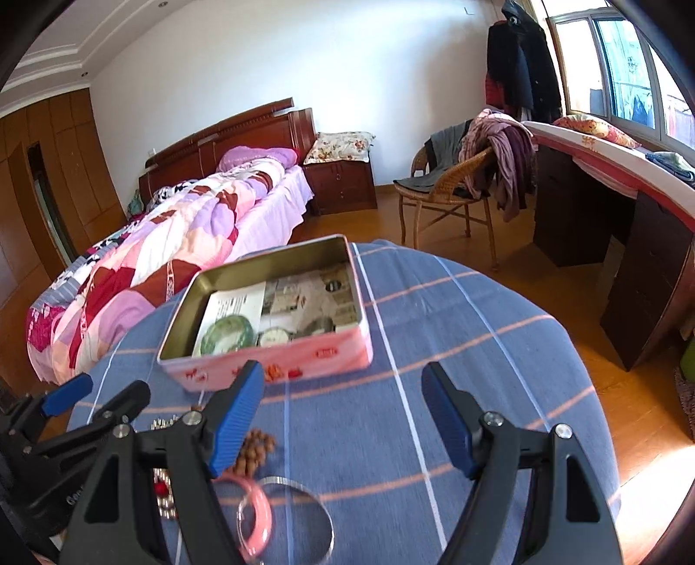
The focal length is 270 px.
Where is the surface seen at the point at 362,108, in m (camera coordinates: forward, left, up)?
(1.849, -0.192, 1.598)

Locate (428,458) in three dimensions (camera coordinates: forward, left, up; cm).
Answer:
(14.3, -5.8, -10.5)

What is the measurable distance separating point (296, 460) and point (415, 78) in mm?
2532

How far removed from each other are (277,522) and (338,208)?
2152 millimetres

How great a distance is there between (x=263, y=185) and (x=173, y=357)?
1.33 meters

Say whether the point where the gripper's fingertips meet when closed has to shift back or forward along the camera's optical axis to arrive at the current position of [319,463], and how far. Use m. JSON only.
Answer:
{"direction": "forward", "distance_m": 0.029}

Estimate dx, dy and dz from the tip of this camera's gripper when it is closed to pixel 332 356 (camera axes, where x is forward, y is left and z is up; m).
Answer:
(0.074, 0.007, -0.010)

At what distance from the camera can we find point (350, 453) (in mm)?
160

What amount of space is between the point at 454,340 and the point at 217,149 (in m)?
2.53

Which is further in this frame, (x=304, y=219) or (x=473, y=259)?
(x=304, y=219)

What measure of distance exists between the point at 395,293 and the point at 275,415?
168 millimetres

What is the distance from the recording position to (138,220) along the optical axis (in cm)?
169.6

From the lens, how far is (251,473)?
14.5cm

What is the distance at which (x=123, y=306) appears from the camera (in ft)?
1.63

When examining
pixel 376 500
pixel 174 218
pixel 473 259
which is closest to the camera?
pixel 376 500

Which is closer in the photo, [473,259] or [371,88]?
[473,259]

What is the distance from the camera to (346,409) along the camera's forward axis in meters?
0.19

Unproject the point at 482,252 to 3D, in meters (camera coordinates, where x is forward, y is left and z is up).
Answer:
(1.311, -0.794, 0.243)

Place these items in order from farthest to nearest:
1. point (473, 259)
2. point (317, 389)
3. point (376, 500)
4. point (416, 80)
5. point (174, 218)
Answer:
point (416, 80) > point (473, 259) > point (174, 218) > point (317, 389) > point (376, 500)

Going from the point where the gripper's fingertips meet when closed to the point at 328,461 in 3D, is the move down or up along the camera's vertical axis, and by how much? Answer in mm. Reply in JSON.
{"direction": "down", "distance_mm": 77}

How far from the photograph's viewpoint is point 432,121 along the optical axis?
184.8cm

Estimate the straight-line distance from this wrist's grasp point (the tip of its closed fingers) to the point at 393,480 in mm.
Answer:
88

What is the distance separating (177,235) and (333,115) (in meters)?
1.83

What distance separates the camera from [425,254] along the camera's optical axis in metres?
0.32

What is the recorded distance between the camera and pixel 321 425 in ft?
0.60

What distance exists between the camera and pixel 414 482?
0.13 metres
